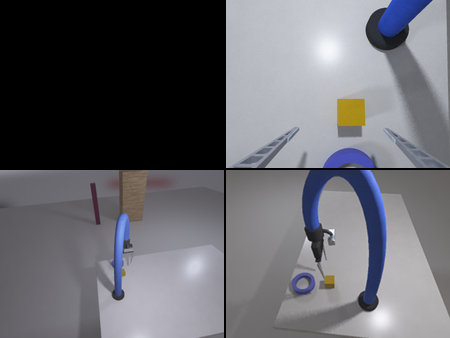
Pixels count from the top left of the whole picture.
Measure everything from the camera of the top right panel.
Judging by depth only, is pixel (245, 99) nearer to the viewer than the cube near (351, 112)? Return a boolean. false
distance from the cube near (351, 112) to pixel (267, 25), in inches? Straight line: 9.8 inches.
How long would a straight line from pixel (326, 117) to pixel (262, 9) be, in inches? I get 10.6 inches.
